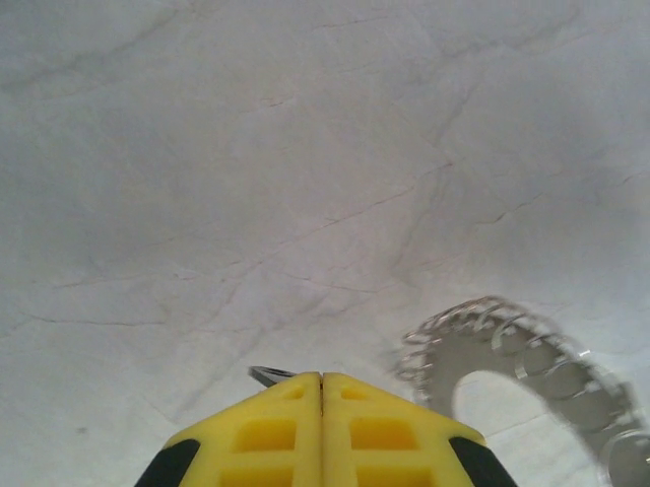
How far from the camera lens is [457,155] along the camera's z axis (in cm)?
28.1

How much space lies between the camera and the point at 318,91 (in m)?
0.253

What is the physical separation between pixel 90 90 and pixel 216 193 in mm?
85

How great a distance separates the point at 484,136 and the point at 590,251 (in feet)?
0.416

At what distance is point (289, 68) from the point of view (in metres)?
0.248

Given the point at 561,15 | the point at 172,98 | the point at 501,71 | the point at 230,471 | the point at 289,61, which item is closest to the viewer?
the point at 230,471

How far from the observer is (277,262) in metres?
0.233

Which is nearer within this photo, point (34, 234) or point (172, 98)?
point (34, 234)

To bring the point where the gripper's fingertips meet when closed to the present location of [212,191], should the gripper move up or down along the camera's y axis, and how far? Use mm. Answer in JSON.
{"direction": "up", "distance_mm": 66}

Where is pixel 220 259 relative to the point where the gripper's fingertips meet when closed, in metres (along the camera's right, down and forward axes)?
(-0.056, -0.027, 0.131)

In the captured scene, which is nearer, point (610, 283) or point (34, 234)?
point (34, 234)

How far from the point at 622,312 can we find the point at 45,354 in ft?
1.296

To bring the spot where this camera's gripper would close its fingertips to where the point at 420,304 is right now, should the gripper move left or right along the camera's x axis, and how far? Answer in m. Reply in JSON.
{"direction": "right", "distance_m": 0.065}

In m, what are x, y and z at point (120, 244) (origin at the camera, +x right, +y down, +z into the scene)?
(-0.104, 0.000, 0.208)

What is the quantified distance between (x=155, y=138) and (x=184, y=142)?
1.5 centimetres

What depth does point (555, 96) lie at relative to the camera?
12.47 inches

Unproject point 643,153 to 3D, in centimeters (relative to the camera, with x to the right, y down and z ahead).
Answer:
(28.1, -7.9, 34.2)

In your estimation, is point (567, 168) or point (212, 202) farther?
point (567, 168)

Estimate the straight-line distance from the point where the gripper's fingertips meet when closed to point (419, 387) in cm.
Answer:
18.1

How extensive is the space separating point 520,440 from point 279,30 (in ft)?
1.038

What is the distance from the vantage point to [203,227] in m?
0.222

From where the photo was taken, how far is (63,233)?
201 millimetres

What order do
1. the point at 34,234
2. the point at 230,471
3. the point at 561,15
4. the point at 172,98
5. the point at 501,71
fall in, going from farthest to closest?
the point at 561,15 > the point at 501,71 > the point at 172,98 > the point at 34,234 > the point at 230,471

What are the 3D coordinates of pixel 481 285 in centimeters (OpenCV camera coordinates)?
(11.3, 2.8, 27.6)

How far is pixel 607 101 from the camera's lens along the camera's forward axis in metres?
0.335

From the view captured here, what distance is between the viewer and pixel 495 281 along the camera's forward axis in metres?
0.279

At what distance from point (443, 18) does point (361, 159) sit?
0.133 m
